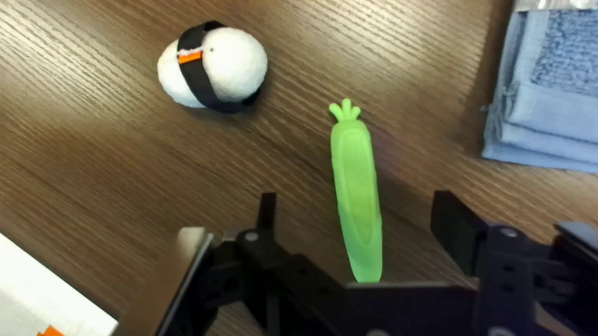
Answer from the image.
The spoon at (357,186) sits 17.0 cm from the camera.
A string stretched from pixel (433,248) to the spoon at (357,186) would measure 6.2 cm.
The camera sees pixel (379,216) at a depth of 17.3 cm.
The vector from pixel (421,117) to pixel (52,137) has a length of 22.9 cm.
